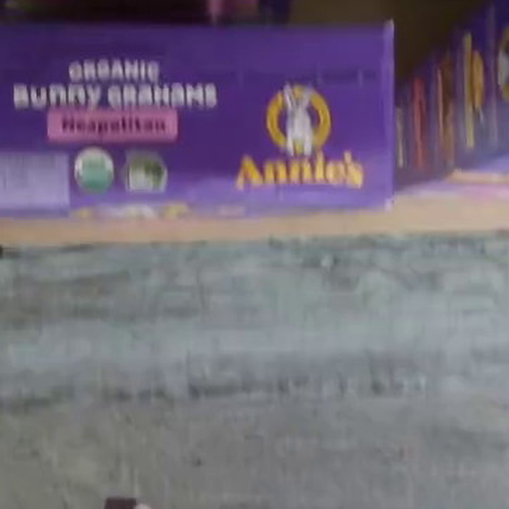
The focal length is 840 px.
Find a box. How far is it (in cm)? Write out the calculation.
Position in the image: (28, 119)
Endpoints: (113, 215), (116, 26)
Span in the image = sqrt((116 - 113)^2 + (215 - 26)^2) = 189 px
Physical span: about 4.7 cm
Distance = focal length * physical span / span in the image = 840 * 4.7 / 189 = 20.9 cm
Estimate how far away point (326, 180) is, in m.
0.20
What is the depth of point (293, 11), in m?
0.42
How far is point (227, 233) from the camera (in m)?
0.41
